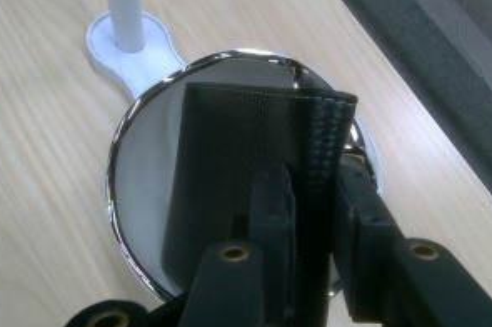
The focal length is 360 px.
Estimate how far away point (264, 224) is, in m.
0.075
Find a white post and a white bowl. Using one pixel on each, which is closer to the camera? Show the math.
White post: pixel (122, 9), depth ≈ 23.1 cm
White bowl: pixel (140, 159), depth ≈ 17.8 cm
Depths: 17.8 < 23.1
Closer: white bowl
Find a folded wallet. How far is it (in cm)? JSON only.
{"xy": [225, 144], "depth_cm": 13.5}
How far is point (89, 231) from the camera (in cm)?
22.2
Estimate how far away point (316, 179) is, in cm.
9.4
